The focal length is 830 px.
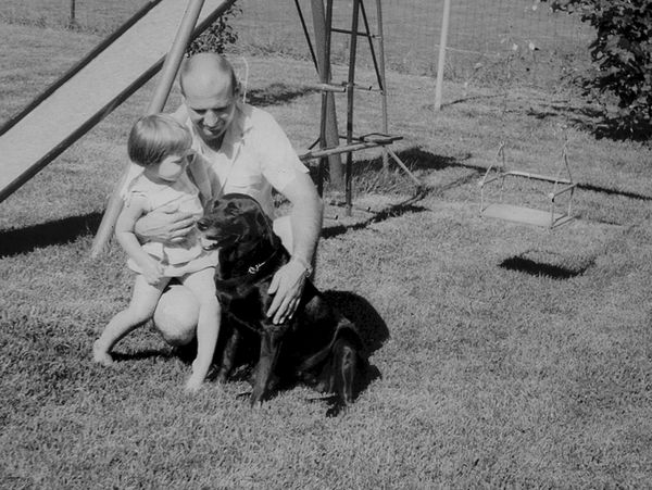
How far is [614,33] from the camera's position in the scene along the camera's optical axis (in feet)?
36.4

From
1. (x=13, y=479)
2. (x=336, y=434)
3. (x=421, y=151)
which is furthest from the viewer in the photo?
(x=421, y=151)

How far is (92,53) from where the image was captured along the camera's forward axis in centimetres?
580

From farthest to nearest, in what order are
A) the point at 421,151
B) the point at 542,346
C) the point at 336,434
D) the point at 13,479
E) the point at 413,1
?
the point at 413,1 → the point at 421,151 → the point at 542,346 → the point at 336,434 → the point at 13,479

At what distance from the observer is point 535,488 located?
3.29 metres

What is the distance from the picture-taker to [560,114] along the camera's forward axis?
1333 centimetres

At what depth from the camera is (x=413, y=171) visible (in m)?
9.17

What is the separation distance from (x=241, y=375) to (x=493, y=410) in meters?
1.21

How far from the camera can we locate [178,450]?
10.8 ft

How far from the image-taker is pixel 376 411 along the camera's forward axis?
149 inches

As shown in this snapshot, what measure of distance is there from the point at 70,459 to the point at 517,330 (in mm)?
2793

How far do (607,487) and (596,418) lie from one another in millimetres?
600

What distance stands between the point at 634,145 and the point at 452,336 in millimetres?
7658

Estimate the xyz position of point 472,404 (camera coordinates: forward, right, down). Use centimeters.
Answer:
(394, 70, 76)

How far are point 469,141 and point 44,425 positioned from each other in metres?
8.47

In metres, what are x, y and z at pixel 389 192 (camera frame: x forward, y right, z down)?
(8.18, 0.63, -0.52)

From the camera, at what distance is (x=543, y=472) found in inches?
134

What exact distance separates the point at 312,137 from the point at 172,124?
6939mm

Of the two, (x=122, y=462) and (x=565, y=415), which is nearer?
(x=122, y=462)

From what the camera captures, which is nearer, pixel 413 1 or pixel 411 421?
pixel 411 421

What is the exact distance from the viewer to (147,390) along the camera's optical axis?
12.3 feet

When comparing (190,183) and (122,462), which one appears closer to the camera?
(122,462)

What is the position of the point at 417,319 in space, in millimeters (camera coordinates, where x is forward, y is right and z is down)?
(4965, 551, 450)
